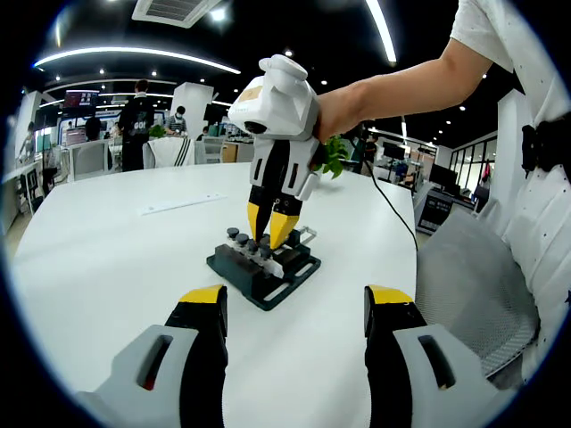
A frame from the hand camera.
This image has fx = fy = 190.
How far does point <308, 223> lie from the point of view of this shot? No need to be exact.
50 centimetres
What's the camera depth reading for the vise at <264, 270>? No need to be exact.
23 centimetres
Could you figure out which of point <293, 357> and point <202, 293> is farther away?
point <293, 357>
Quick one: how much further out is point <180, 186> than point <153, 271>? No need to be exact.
40 centimetres
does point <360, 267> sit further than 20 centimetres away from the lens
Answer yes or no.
yes
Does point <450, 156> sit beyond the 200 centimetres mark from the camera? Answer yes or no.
yes
